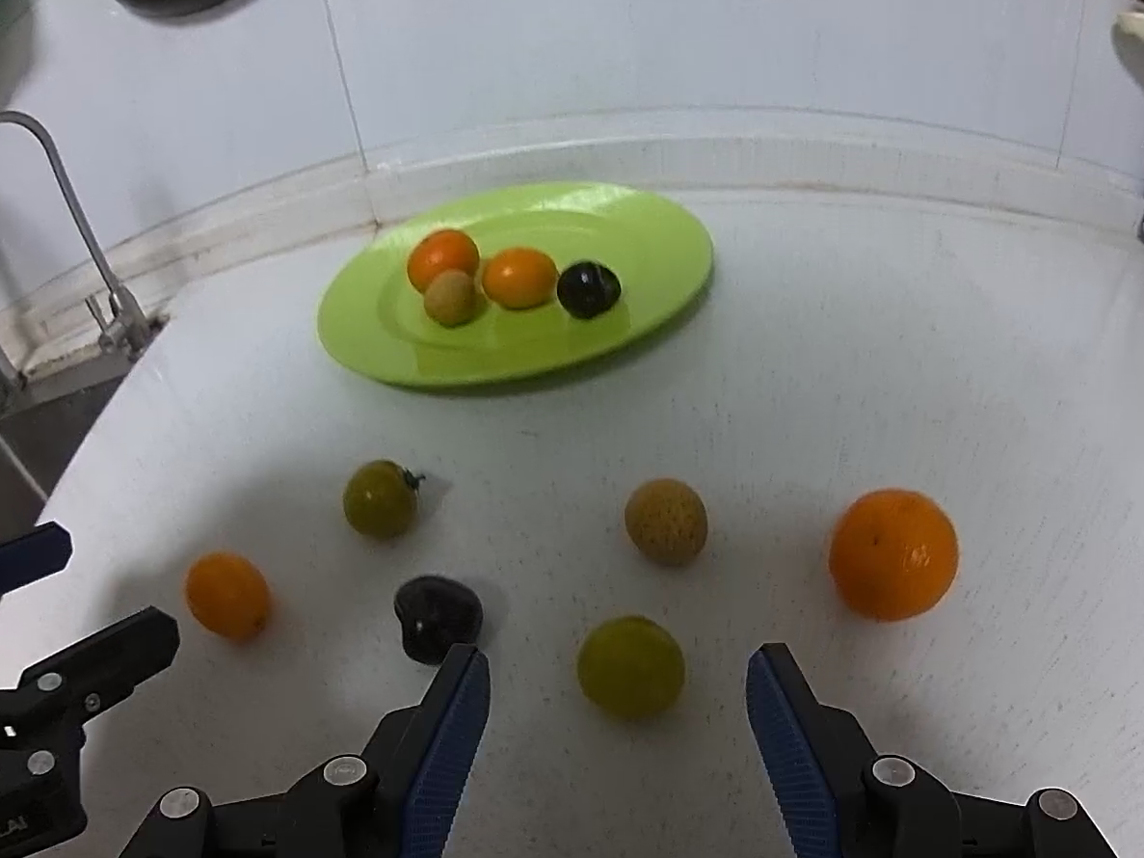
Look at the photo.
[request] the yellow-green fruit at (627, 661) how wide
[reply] Width-wise, the yellow-green fruit at (627, 661) comes in at 2.9 centimeters.
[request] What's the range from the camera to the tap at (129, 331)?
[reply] The camera sees the tap at (129, 331) at a depth of 35.6 centimeters.
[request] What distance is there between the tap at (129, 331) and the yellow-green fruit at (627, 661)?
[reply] The tap at (129, 331) and the yellow-green fruit at (627, 661) are 49.3 centimeters apart.
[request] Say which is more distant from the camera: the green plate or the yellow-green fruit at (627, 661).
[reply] Looking at the green plate and the yellow-green fruit at (627, 661), the one further back is the green plate.
